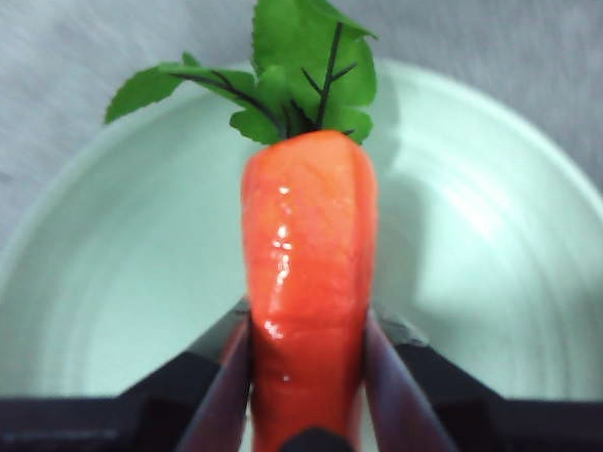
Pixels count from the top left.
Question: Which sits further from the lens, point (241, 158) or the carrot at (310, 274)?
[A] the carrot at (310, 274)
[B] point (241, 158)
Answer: [B]

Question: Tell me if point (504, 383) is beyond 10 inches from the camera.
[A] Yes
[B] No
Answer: [B]

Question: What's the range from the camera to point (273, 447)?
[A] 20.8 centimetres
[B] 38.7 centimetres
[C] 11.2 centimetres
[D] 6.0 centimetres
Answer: [C]

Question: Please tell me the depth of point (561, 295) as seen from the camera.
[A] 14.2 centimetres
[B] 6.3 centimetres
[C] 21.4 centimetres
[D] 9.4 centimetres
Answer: [A]

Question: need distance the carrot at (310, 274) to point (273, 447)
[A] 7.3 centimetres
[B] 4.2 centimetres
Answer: [B]

